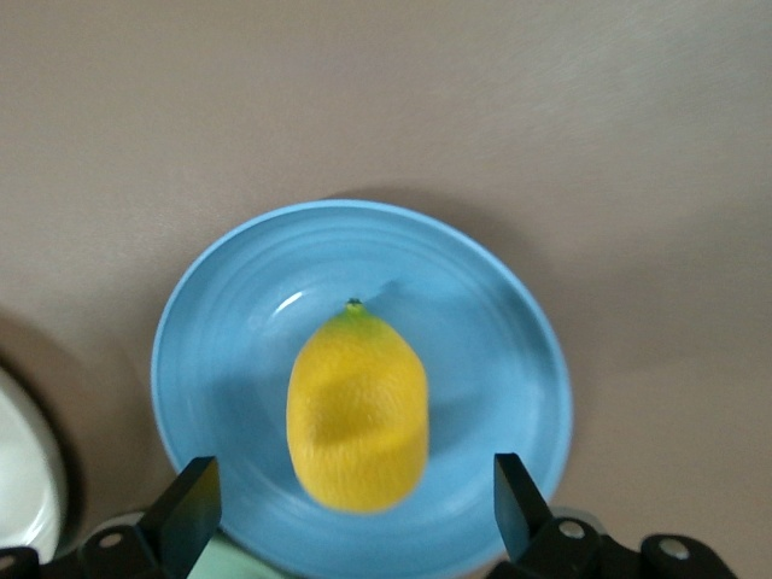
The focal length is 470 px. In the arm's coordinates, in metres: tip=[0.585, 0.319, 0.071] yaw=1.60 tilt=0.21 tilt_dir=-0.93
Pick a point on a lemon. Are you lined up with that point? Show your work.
Lemon: at (358, 411)
Going straight down, the gripper lands at: (365, 443)
Offset right in the picture ≈ -0.003 m
Offset up in the picture ≈ 0.011 m
Picture right, in the arm's axes = (cos(yaw), sin(yaw)) = (cos(1.60), sin(1.60)) = (-0.029, 1.000)
Picture up, in the arm's axes = (-sin(yaw), cos(yaw)) = (-1.000, -0.029)
Move = offset right · picture right + offset up · picture up = -0.003 · (-0.029, 1.000) + 0.011 · (-1.000, -0.029) = (-0.011, -0.003) m
Goal = tip + move = (0.585, 0.319) + (-0.011, -0.003) = (0.574, 0.316) m
Distance to move = √((-0.011)² + (-0.003)²) = 0.011 m
Lined up (within 0.02 m)? 0.011 < 0.02, so yes
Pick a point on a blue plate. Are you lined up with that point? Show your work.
Blue plate: at (483, 314)
Going straight down, the gripper lands at: (365, 443)
Offset right in the picture ≈ 0.044 m
Offset up in the picture ≈ 0.036 m
Picture right, in the arm's axes = (cos(yaw), sin(yaw)) = (cos(1.60), sin(1.60)) = (-0.029, 1.000)
Picture up, in the arm's axes = (-sin(yaw), cos(yaw)) = (-1.000, -0.029)
Move = offset right · picture right + offset up · picture up = 0.044 · (-0.029, 1.000) + 0.036 · (-1.000, -0.029) = (-0.037, 0.043) m
Goal = tip + move = (0.585, 0.319) + (-0.037, 0.043) = (0.548, 0.362) m
Distance to move = √((-0.037)² + 0.043²) = 0.057 m
Lined up (within 0.02 m)? 0.057 ≥ 0.02, so no
